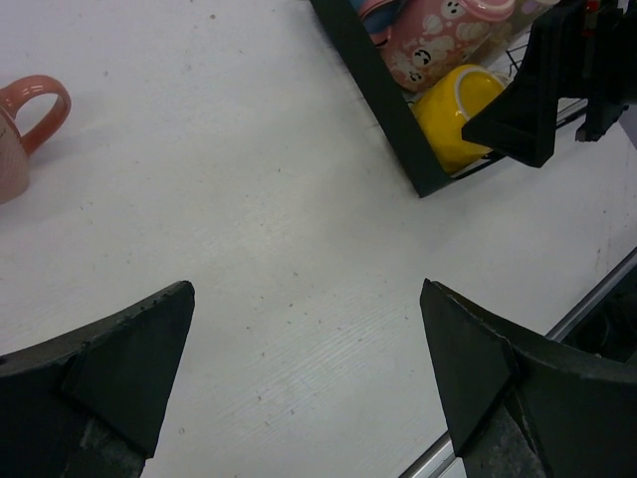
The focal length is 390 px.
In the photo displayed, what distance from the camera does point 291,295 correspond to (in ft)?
1.200

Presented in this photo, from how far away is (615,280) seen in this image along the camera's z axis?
51.7cm

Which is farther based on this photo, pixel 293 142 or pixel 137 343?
pixel 293 142

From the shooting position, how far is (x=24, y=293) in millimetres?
295

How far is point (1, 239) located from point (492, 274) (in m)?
0.475

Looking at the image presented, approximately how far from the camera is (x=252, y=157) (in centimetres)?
38.6

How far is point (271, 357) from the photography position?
34.6 cm

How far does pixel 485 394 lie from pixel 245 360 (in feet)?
0.927

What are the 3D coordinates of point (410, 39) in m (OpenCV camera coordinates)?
(0.087, -0.204, 0.388)

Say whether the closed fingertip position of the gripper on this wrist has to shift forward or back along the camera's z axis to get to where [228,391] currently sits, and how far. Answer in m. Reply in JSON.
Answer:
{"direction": "forward", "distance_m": 0.179}

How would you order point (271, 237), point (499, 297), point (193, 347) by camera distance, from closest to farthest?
point (193, 347) → point (271, 237) → point (499, 297)

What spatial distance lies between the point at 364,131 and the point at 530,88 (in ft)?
0.658

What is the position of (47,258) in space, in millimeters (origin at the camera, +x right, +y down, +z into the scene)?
(-221, 13, 305)

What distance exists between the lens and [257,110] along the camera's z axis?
400mm

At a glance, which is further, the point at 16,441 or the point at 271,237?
the point at 271,237

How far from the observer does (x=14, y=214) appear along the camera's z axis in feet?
1.000

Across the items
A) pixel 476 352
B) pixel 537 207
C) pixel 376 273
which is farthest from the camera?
pixel 537 207

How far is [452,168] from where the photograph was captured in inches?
15.91

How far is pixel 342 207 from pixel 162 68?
0.736ft

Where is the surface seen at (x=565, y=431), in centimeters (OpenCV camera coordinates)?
(3.6, 2.9, 5.8)

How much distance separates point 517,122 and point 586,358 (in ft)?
0.848

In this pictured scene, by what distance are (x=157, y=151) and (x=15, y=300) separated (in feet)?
0.538

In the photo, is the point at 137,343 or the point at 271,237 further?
the point at 271,237

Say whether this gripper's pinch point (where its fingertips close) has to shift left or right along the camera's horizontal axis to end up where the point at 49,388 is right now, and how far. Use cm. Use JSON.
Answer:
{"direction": "left", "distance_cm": 4.6}

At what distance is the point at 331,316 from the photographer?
1.229 ft

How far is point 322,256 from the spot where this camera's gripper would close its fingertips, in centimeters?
23.8

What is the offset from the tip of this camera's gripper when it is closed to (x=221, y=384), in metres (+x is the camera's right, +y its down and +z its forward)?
(-0.079, 0.096, 0.179)
